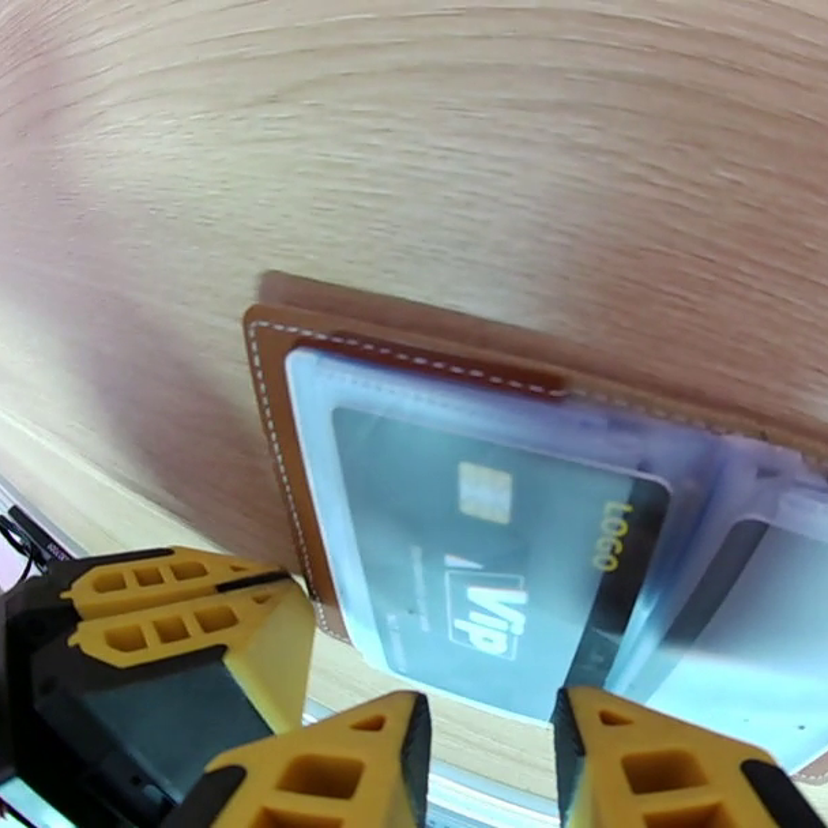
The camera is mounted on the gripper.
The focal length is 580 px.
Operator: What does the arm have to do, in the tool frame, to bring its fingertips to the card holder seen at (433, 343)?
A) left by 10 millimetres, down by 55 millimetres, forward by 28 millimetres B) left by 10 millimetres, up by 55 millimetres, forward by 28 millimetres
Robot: B) left by 10 millimetres, up by 55 millimetres, forward by 28 millimetres
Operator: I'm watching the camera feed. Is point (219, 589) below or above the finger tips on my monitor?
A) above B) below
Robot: A) above
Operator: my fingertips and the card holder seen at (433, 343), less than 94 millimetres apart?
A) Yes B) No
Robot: A) Yes
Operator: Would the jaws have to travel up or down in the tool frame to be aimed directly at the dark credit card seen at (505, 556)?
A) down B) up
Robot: B) up
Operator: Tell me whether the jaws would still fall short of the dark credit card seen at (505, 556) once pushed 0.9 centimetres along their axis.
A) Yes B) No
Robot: A) Yes
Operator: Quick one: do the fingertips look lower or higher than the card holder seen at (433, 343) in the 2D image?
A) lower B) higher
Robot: A) lower
